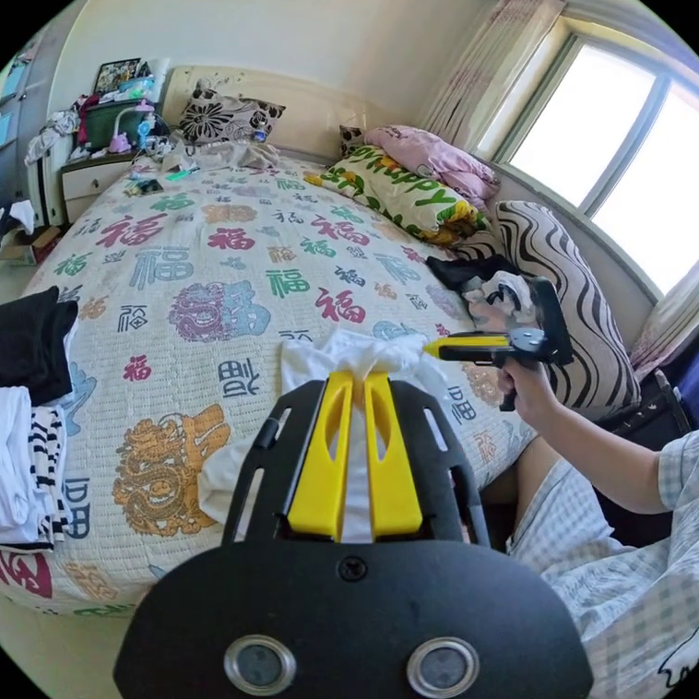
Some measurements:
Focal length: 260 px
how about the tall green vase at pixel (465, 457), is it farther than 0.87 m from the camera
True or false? The camera can't see the tall green vase from here.
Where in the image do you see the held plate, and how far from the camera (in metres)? I don't see the held plate anywhere in the frame.
